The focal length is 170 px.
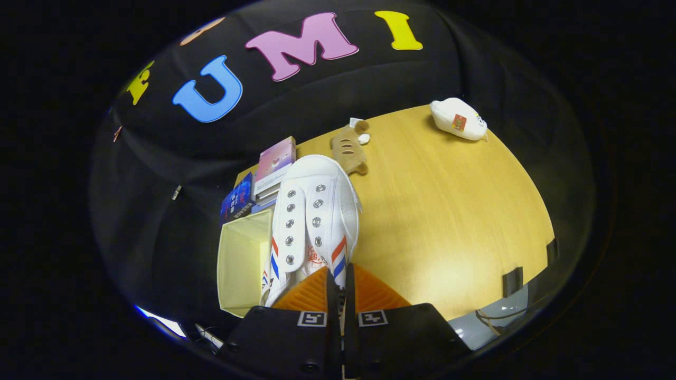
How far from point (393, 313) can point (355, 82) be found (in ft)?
2.479

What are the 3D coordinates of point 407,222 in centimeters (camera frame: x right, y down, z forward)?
(15.1, 7.0, 38.2)

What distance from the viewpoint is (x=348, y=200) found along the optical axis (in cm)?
15.0

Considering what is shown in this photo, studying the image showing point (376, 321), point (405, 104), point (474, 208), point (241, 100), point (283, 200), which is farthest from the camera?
point (405, 104)

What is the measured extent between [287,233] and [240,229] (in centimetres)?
35.2

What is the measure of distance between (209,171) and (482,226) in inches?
48.42

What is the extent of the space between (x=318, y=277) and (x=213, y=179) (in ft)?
3.546

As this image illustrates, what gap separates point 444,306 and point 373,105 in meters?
0.830

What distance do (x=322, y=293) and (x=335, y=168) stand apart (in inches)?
4.92

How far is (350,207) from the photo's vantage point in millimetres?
150

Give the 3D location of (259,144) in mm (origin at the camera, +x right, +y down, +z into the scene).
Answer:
(-401, -288, 727)

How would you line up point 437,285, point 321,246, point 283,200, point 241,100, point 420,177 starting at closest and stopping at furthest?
point 321,246 → point 283,200 → point 437,285 → point 420,177 → point 241,100

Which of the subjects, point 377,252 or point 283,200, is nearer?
point 283,200

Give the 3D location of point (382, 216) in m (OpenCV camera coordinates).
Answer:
(0.096, 0.056, 0.416)

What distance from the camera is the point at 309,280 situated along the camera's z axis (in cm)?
11.1

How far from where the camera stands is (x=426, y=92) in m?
0.596

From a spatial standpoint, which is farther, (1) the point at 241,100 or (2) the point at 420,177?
(1) the point at 241,100

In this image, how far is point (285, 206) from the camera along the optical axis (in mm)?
153

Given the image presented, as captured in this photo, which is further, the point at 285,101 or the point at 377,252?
the point at 285,101

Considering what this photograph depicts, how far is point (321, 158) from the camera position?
0.177 metres

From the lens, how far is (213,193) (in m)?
0.897

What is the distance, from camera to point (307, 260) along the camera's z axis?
0.134 metres

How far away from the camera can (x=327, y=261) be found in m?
0.127
